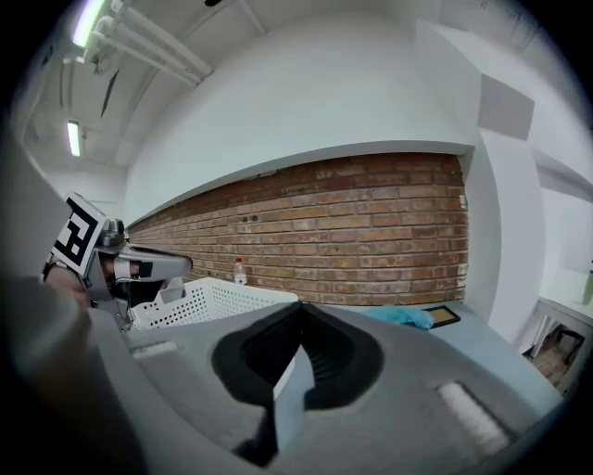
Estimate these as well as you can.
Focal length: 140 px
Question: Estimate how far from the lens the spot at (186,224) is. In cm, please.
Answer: Approximately 100.9 centimeters.

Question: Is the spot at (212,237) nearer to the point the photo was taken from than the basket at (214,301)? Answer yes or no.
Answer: No.

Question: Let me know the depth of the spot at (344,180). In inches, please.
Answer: Approximately 23.1 inches.

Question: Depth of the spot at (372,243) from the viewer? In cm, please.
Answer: Approximately 55.5 centimeters.

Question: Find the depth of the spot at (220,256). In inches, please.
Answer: Approximately 33.8 inches.

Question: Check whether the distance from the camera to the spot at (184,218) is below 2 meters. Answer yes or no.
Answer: Yes.

